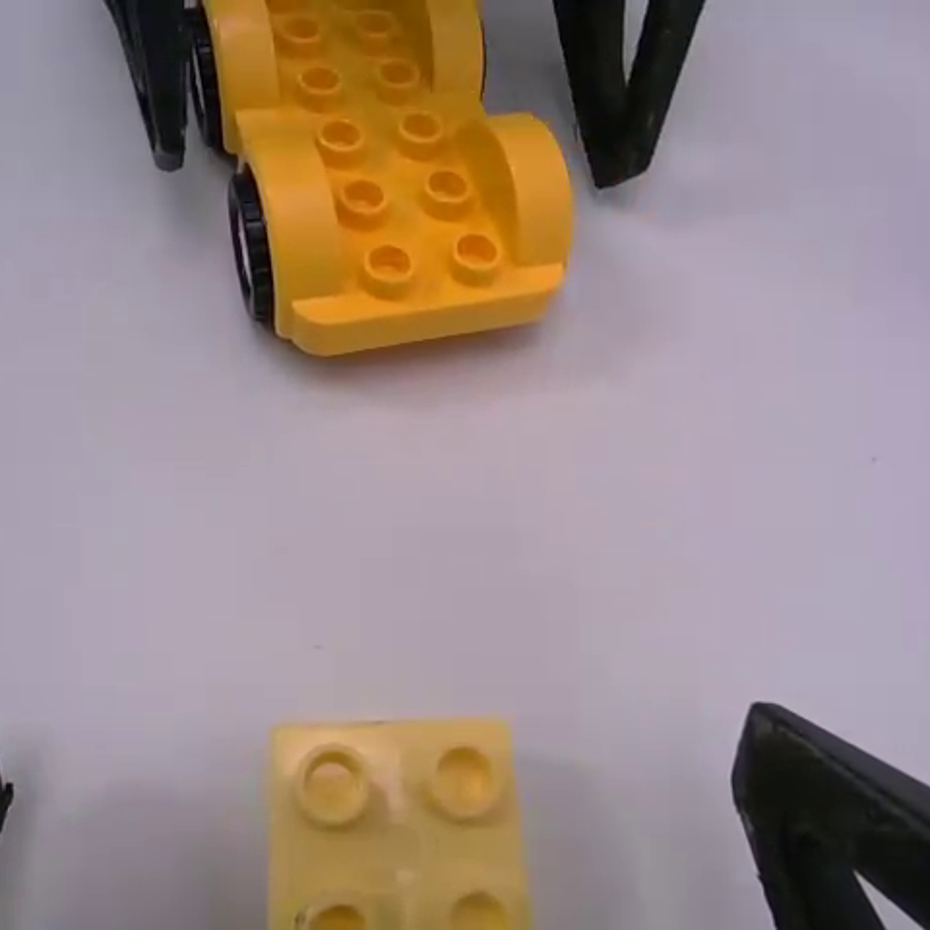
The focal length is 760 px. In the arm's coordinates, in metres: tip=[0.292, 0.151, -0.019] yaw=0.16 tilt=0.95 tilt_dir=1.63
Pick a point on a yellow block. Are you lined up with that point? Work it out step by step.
Yellow block: pixel (392, 814)
Going straight down, the gripper lands at: (366, 755)
Offset right in the picture ≈ 0.003 m
Offset up in the picture ≈ -0.007 m
Picture right, in the arm's axes = (cos(yaw), sin(yaw)) = (cos(0.16), sin(0.16)) = (0.987, 0.159)
Picture up, in the arm's axes = (-sin(yaw), cos(yaw)) = (-0.159, 0.987)
Move = offset right · picture right + offset up · picture up = 0.003 · (0.987, 0.159) + (-0.007) · (-0.159, 0.987) = (0.004, -0.006) m
New position = tip + move = (0.292, 0.151) + (0.004, -0.006) = (0.296, 0.145) m
Distance to move = √(0.004² + (-0.006)²) = 0.007 m
Lined up (within 0.02 m)? 0.007 < 0.02, so yes
